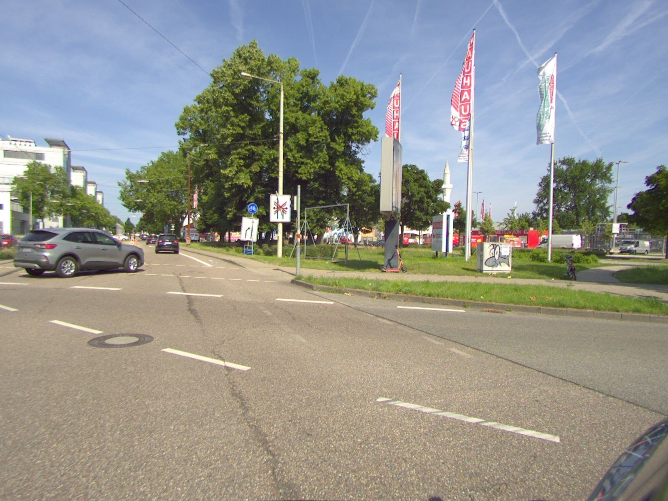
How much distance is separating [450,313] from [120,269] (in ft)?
46.0

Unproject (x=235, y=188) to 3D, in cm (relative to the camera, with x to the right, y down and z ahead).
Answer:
(-1051, -633, 4350)

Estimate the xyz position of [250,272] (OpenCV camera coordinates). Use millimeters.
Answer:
(-3509, 901, 17179)

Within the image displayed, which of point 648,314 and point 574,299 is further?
point 574,299

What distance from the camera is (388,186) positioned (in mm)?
16462

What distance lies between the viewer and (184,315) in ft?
24.9

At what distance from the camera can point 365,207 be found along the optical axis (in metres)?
51.2

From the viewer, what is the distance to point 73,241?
13437 millimetres

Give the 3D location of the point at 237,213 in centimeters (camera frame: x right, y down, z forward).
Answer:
(-1024, -374, 4341)

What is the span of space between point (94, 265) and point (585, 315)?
14748 millimetres

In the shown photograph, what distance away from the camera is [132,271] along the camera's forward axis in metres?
15.7

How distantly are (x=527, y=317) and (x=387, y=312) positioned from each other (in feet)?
9.18

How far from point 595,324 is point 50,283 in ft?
44.6

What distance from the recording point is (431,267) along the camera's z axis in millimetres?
18817

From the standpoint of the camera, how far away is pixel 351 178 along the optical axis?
44528mm

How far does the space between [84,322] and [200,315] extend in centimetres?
195

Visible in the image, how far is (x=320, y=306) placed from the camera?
30.4 feet

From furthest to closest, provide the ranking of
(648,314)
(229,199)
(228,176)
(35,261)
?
(229,199) → (228,176) → (35,261) → (648,314)

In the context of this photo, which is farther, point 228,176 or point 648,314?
point 228,176

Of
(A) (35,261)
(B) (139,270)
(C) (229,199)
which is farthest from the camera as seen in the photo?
(C) (229,199)

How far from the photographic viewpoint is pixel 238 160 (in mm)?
41755

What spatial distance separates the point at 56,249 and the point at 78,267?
3.42ft
